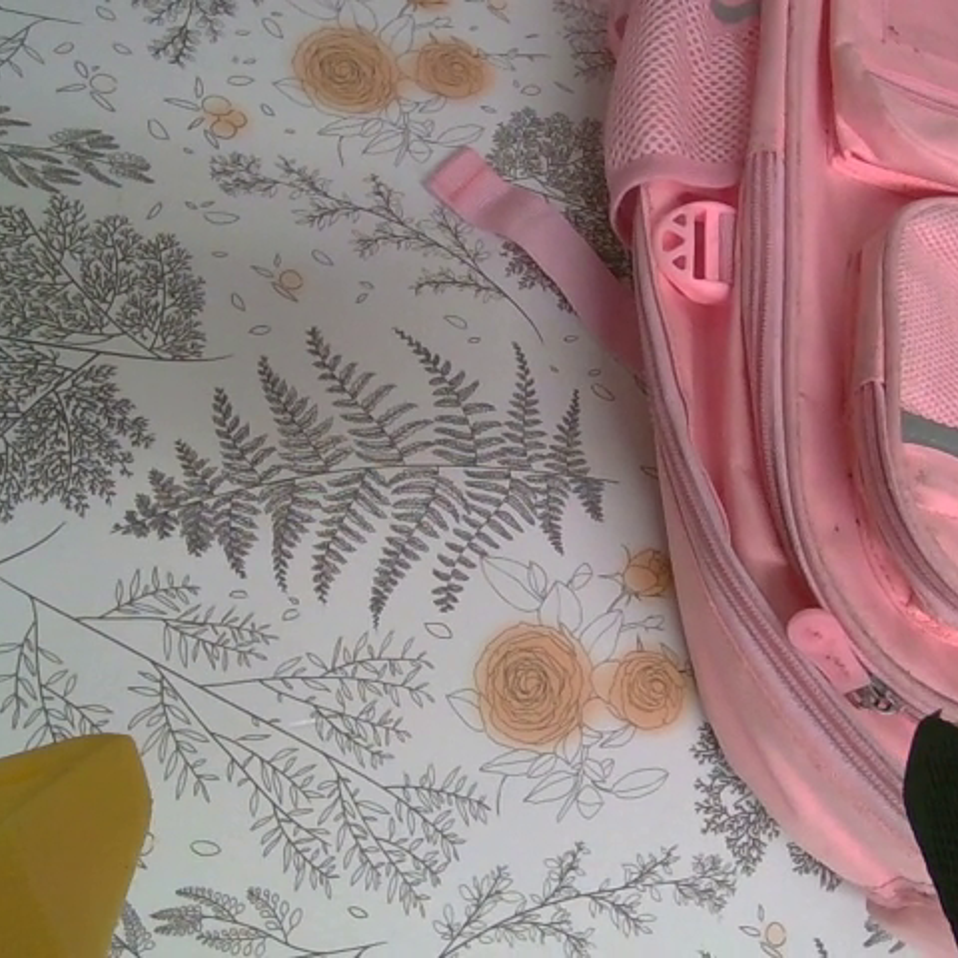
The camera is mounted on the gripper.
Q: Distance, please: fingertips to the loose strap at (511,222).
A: 9.4 inches
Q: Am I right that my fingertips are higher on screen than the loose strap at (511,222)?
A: no
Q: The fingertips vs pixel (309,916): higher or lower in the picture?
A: higher
